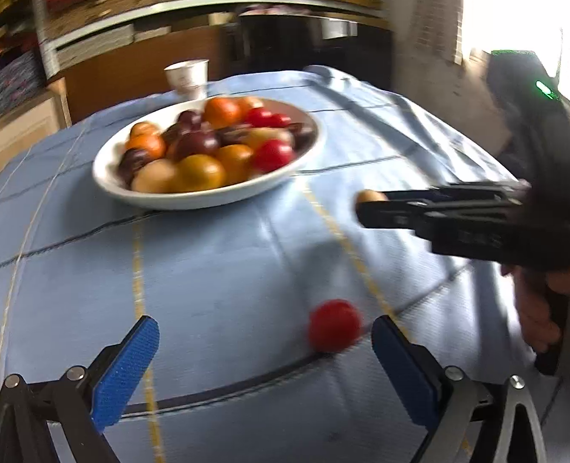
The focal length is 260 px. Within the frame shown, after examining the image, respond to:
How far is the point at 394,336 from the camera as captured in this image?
0.089 meters

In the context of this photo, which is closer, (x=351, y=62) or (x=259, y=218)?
(x=259, y=218)

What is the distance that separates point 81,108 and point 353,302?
4.440 feet

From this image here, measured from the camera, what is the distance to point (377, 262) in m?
0.188

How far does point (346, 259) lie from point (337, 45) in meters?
1.495

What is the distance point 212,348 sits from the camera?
0.449ft

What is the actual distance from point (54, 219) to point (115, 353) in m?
0.246

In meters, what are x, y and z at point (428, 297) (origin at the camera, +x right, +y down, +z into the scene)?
(0.106, 0.046, 0.167)

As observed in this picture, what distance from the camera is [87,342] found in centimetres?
12.7

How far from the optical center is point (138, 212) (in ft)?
0.705

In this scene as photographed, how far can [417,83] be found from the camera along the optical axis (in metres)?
1.295

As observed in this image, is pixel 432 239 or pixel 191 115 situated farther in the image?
pixel 191 115

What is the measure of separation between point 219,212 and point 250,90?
39.2 cm

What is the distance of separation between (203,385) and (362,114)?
0.425 m

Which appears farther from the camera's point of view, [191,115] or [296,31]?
[296,31]

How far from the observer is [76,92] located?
2.590ft

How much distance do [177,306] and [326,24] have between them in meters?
2.658

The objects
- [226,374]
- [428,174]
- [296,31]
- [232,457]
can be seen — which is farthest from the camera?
[296,31]

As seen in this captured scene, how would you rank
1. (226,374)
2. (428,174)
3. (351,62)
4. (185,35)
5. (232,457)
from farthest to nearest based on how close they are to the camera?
(351,62), (185,35), (428,174), (226,374), (232,457)

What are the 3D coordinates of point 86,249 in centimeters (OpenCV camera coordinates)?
(-17.4, 1.3, 18.1)

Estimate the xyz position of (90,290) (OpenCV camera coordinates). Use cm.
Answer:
(-14.6, 4.3, 15.5)

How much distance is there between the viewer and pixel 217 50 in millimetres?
1004

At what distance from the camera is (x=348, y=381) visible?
0.126m
